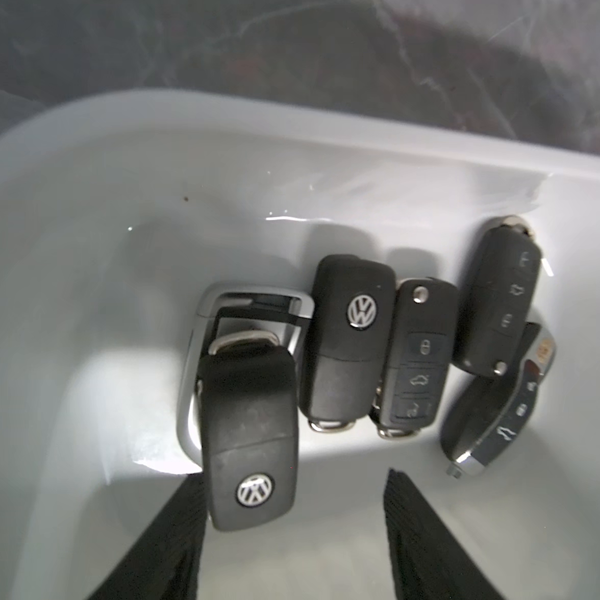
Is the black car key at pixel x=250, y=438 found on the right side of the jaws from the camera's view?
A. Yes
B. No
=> B
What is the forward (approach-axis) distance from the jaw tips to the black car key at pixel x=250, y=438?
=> 17 mm
